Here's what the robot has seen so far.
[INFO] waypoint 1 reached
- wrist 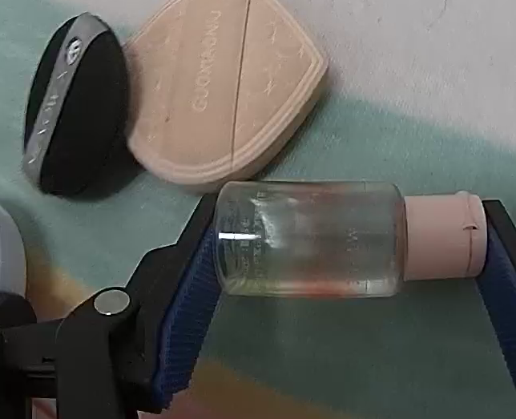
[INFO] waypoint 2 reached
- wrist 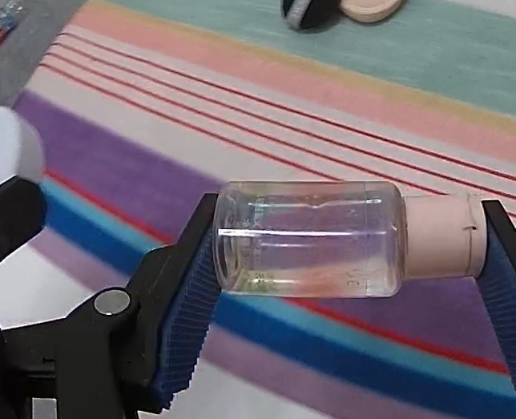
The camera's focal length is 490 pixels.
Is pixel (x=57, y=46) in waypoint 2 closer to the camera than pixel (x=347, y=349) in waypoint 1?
No.
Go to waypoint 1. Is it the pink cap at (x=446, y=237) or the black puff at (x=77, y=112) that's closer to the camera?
The pink cap.
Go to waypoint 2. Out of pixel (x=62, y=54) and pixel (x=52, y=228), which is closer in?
Pixel (x=52, y=228).
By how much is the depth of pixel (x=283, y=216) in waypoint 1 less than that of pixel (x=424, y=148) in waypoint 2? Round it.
19 cm.
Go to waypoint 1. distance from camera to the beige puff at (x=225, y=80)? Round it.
13 cm.
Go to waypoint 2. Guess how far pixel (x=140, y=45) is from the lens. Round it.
39 cm.
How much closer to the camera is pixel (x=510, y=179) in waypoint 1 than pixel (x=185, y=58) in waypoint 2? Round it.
25 cm.
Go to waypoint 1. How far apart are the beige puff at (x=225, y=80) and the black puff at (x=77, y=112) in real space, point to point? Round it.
4 cm.
